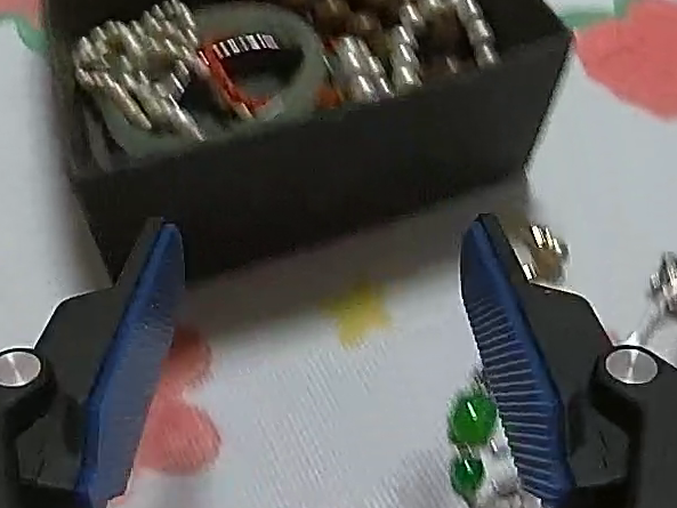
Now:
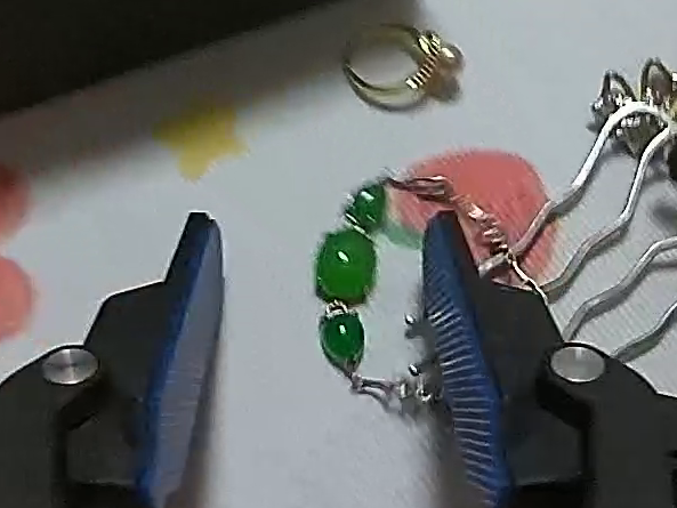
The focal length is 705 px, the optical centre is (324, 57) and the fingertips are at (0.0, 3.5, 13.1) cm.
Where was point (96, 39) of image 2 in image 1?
[273, 230]
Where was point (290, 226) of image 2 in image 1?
[428, 386]
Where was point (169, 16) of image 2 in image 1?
[333, 212]
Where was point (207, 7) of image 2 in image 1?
[363, 205]
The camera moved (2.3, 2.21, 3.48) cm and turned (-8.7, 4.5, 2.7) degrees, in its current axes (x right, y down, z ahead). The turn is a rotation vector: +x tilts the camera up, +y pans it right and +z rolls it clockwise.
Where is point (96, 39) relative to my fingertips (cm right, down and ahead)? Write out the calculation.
Match in image 1: (273, 230)
Lens distortion: small
Corrected for the turn = (273, 230) rotated by (8.7, -4.5, -2.7) degrees = (224, 124)
Shift in x = 224 - 96 = 128 px
Pixels from centre = 224 - 324 = -100 px
Depth = (focal length × move right - pixels from centre × move ahead) / shift = (705 × 2.3 - (-100) × 3.48) / 128 = (1621.5 - (-348)) / 128 = 1969.5 / 128 = 15.4 cm
Right of the camera ≈ -5.2 cm
Down from the camera ≈ -0.4 cm
Offset = (right, down, depth) - fingertips = (-5.2, -0.4, 15.4) - (0.0, 3.5, 13.1) = (-5.2, -3.9, 2.3) cm
Would closing now pinch that exact spot? no
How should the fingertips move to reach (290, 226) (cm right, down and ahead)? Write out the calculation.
Match in image 1: (428, 386)
Lens distortion: too large to triangulate
Depth by eye ≈ 13.8 cm
Right of the camera = (x - centre x) × depth / focal length = (290 - 324) × 13.8 / 705 = -0.7 cm
Down from the camera = (y - centre y) × depth / focal length = (226 - 57) × 13.8 / 705 = 3.3 cm
Offset = (right, down, depth) - fingertips = (-0.7, 3.3, 13.8) - (0.0, 3.5, 13.1) = (-0.7, -0.2, 0.7) cm
Would closing now pinch that exact spot? maybe
